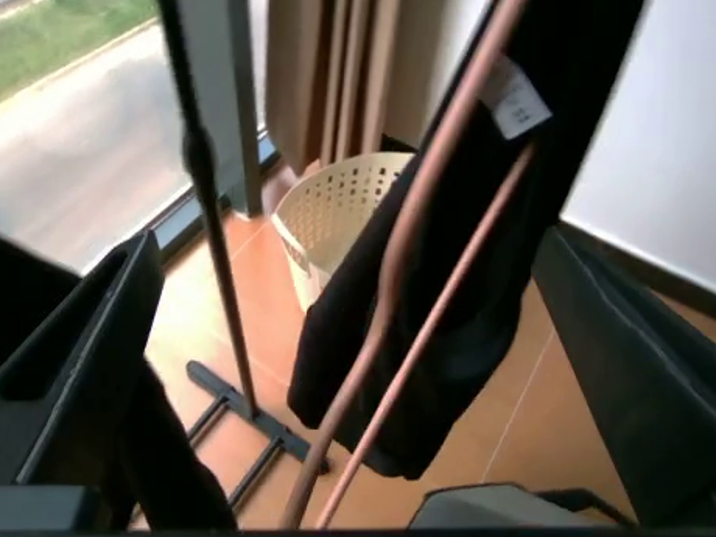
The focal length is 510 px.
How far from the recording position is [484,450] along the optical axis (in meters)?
1.19

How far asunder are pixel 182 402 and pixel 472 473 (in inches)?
27.01

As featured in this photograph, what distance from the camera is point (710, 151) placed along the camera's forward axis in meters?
1.21

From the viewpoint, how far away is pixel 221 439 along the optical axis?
3.686 feet

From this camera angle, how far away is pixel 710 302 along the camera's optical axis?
4.745 ft

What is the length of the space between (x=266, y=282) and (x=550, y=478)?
2.771 feet

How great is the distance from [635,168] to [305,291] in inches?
34.67

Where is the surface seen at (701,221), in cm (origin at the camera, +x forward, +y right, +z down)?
(133.1, 85.0, -11.7)

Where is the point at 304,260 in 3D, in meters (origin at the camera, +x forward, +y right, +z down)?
(1.050, -0.116, -0.016)

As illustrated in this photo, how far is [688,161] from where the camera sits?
4.079ft

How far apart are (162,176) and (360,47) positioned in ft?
2.15

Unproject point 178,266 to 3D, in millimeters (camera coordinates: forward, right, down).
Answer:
(1415, -520, -5)

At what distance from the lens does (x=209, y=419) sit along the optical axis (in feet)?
3.76

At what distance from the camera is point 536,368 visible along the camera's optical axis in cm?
132.3

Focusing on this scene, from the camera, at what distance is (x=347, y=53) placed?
1276 mm

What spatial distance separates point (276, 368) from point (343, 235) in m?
0.40

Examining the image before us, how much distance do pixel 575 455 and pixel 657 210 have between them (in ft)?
2.17

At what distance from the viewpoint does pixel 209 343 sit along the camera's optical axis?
1.27 metres
